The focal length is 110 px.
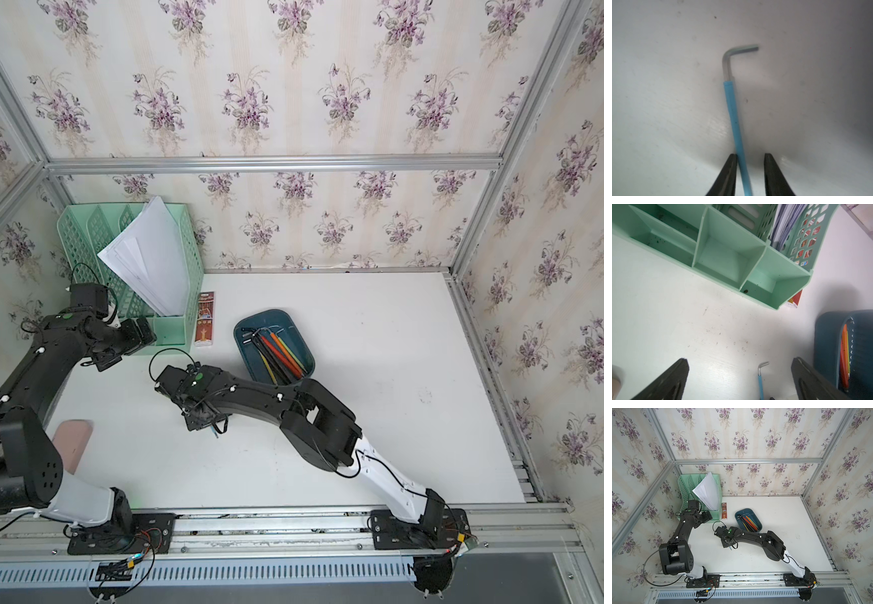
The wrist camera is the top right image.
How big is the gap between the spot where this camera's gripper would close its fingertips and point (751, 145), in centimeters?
1.1

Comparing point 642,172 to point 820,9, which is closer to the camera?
point 820,9

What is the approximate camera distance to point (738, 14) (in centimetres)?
7.8

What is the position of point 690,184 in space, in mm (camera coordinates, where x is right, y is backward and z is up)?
(-50, -108, -78)

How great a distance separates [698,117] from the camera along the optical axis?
3.73 inches

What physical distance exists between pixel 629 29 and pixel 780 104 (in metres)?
0.127

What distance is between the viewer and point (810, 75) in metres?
0.080

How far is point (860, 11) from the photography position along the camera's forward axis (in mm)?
69

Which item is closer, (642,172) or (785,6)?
(785,6)

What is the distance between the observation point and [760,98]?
88mm

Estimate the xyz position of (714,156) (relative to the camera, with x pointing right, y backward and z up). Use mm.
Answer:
(-25, -102, -50)

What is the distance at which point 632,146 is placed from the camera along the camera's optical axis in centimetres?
10.5

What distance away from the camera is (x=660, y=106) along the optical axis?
9.5 centimetres

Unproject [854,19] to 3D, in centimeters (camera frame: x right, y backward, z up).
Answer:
(7.6, -7.1, 5.0)

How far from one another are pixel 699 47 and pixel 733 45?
0.025 meters

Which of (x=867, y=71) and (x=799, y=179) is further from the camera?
(x=799, y=179)

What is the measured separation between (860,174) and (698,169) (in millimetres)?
143

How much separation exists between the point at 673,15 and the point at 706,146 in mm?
100

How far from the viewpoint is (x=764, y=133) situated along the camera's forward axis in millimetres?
94

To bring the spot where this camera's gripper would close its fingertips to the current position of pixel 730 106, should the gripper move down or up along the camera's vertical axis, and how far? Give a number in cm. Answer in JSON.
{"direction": "up", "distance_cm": 4.4}

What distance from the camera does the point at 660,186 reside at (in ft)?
0.364

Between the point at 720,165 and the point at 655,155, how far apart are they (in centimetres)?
6.0

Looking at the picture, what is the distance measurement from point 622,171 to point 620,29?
0.119 m

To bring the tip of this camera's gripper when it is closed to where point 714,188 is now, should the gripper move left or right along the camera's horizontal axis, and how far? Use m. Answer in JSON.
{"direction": "left", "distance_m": 0.021}

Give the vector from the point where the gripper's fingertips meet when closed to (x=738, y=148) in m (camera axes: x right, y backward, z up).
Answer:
(-0.009, 0.001, 0.010)
